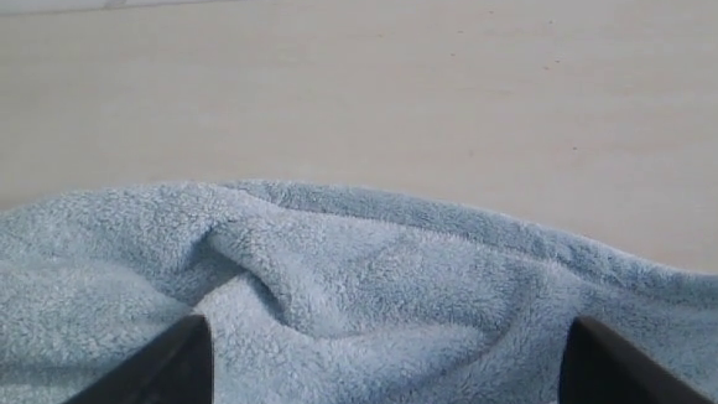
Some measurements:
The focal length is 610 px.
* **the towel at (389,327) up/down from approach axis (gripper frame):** Down 9.9 centimeters.
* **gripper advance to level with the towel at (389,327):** 16.5 centimeters.
